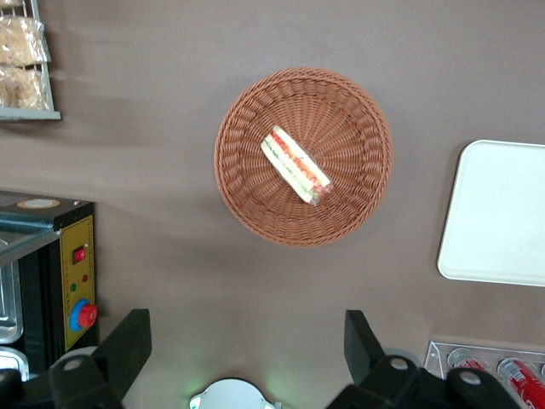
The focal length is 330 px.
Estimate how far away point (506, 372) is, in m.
0.676
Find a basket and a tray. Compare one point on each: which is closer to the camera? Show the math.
Basket: at (318, 106), depth ≈ 56.0 cm
Tray: at (492, 238), depth ≈ 62.2 cm
Comparison: 56.0 < 62.2
Closer to the camera: basket
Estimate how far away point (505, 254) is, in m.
0.630
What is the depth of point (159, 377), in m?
0.717
